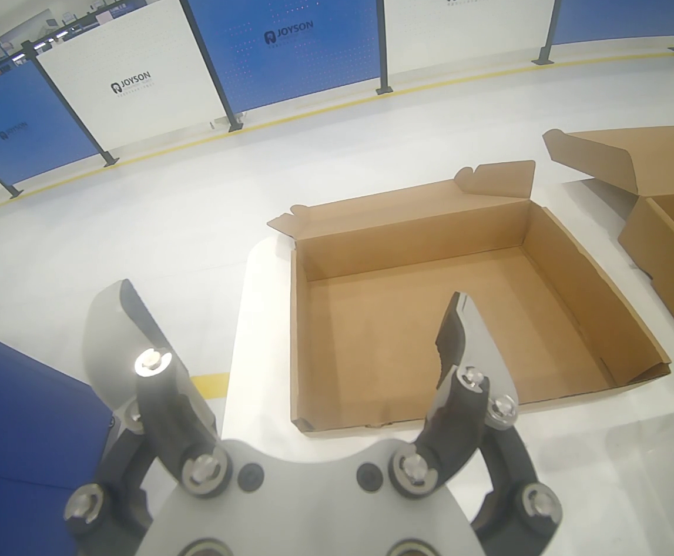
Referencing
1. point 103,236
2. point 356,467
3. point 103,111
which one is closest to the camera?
point 356,467

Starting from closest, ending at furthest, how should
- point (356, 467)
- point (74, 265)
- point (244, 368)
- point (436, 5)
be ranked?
point (356, 467) < point (244, 368) < point (74, 265) < point (436, 5)

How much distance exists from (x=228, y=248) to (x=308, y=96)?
2055mm

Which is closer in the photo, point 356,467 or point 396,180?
point 356,467

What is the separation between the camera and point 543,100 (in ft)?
7.052

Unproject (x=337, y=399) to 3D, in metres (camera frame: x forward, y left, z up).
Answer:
(0.307, 0.000, -0.135)

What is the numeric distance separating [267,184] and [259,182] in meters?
0.090

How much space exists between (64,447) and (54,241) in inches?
82.13

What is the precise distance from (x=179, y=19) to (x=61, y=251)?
211.4cm

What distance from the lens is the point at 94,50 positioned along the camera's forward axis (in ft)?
7.086

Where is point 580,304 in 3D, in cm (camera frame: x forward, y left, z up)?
(30.7, -26.1, -2.8)

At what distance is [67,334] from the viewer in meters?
1.400

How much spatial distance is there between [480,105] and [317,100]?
4.955ft

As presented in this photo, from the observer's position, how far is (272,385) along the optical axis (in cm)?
32.6

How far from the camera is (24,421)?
0.687m

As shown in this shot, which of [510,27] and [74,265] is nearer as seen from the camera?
[74,265]

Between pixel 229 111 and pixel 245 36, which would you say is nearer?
pixel 245 36

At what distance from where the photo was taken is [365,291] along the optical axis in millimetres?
392

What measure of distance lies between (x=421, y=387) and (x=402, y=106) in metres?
2.748

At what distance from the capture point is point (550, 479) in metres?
0.239

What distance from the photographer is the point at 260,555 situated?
0.046 metres

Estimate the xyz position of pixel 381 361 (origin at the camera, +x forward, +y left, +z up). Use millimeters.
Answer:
(328, -52, -96)

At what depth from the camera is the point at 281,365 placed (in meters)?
0.341
